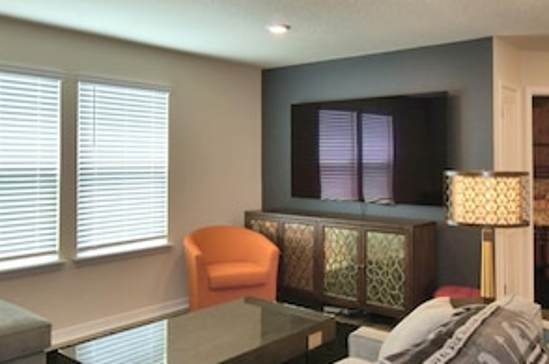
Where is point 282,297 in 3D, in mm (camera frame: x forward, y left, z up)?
(5165, -91, -1113)

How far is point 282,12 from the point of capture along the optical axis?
341cm

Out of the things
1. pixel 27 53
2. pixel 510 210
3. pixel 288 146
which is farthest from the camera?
pixel 288 146

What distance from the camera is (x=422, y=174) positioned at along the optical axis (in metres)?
4.48

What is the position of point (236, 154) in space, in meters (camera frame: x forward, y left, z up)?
(5.47, 0.39, 0.31)

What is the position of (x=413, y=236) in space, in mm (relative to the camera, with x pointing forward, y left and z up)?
(4224, -1133, -428)

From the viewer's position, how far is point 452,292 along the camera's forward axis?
3726mm

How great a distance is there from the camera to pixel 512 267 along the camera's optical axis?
14.7 ft

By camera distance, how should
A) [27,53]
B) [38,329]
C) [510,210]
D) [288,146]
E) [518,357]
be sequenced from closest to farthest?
[518,357] → [510,210] → [38,329] → [27,53] → [288,146]

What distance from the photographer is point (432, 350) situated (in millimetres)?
1420

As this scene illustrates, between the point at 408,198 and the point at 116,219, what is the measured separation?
2.52m

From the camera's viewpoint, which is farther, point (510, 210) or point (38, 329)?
point (38, 329)

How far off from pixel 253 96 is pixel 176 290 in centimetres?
216

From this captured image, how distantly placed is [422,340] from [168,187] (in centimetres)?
362

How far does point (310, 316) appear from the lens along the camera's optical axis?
3237mm

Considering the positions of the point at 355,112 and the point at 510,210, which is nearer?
the point at 510,210

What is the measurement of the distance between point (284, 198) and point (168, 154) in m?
1.36

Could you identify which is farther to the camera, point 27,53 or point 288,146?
point 288,146

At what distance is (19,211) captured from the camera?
12.8 ft

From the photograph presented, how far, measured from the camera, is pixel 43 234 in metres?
4.05

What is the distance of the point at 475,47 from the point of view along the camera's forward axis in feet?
13.6

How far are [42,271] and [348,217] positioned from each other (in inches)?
101

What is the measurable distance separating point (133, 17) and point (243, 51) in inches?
51.7
